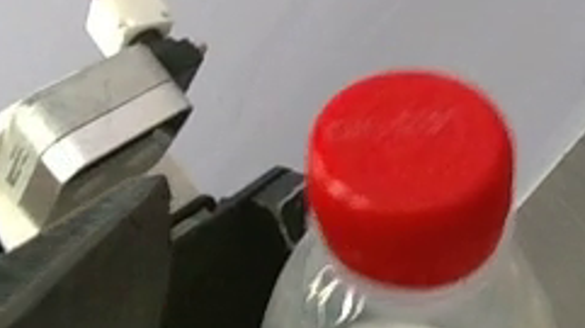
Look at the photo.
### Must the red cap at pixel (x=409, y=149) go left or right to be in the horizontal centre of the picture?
left

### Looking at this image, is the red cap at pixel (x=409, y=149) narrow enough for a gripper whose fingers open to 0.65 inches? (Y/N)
N

